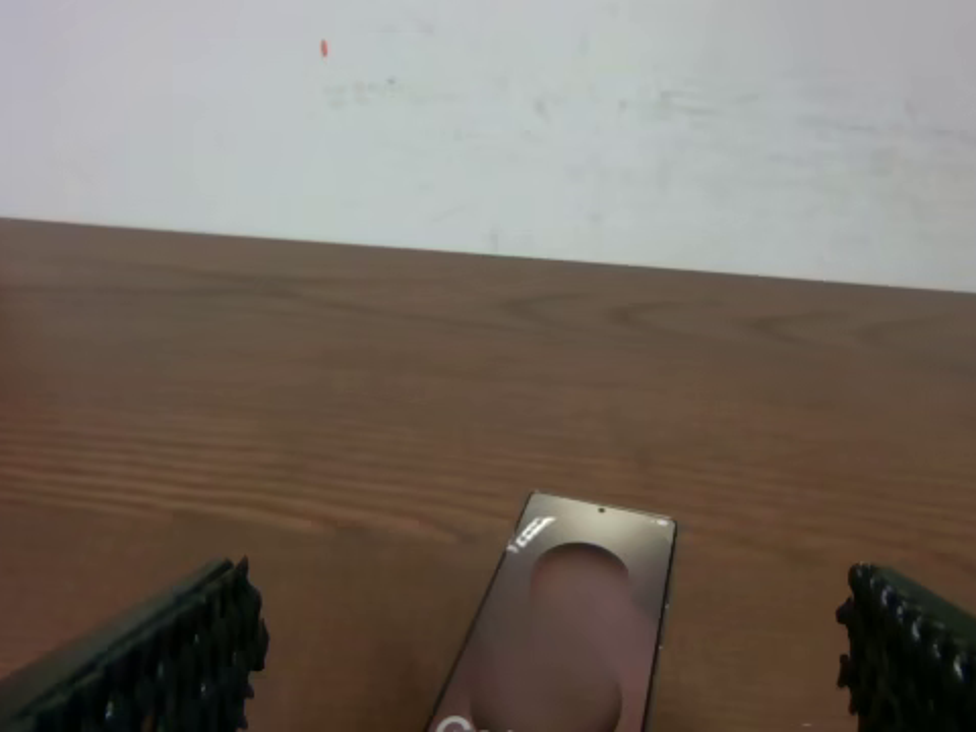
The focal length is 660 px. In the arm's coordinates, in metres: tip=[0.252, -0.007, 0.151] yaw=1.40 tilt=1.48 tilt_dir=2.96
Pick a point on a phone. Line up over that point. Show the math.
Phone: pixel (552, 674)
Where the gripper would land: below the picture
Offset right in the picture ≈ 0.008 m
Offset up in the picture ≈ 0.096 m
Picture right, in the arm's axes = (cos(yaw), sin(yaw)) = (cos(1.40), sin(1.40)) = (0.170, 0.985)
Picture up, in the arm's axes = (-sin(yaw), cos(yaw)) = (-0.985, 0.170)
Move = offset right × picture right + offset up × picture up = 0.008 × (0.170, 0.985) + 0.096 × (-0.985, 0.170) = (-0.093, 0.024) m
Target = tip + move = (0.252, -0.007) + (-0.093, 0.024) = (0.159, 0.017) m
Length of the move = √((-0.093)² + 0.024²) = 0.096 m
Lined up to begin with (within 0.02 m)? 0.096 ≥ 0.02, so no
